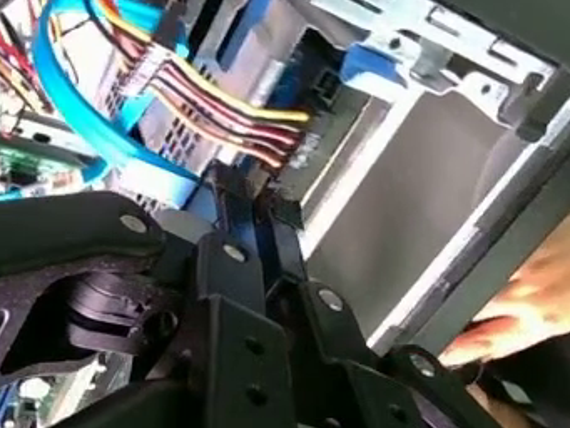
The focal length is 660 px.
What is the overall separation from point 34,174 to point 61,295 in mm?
237

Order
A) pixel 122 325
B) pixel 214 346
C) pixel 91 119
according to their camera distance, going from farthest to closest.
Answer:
pixel 91 119 > pixel 122 325 > pixel 214 346

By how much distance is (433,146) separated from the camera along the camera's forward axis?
0.265 m

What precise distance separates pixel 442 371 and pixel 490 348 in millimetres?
392

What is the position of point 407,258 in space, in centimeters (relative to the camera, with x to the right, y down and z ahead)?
(4.4, 1.7, 25.3)

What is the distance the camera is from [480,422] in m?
0.114

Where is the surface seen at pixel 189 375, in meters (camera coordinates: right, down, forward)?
(-0.013, 0.022, 0.088)

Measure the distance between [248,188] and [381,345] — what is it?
0.347 ft

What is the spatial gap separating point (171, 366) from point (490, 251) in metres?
0.150

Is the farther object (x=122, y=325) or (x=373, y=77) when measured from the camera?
(x=373, y=77)

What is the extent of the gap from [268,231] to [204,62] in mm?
98

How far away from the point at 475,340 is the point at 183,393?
1.423ft

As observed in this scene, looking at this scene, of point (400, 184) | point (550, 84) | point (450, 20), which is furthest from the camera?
point (400, 184)

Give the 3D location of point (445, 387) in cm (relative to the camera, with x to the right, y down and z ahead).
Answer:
(2.8, 3.1, 12.0)

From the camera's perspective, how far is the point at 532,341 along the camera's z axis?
0.499m

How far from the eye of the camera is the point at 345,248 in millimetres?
299

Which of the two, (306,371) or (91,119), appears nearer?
(306,371)

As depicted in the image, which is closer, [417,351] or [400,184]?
[417,351]

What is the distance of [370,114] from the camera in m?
0.201

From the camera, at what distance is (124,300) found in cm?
10.8

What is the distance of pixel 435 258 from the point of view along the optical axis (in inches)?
8.95

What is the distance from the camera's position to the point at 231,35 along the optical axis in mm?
214

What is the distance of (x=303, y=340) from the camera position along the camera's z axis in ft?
0.382
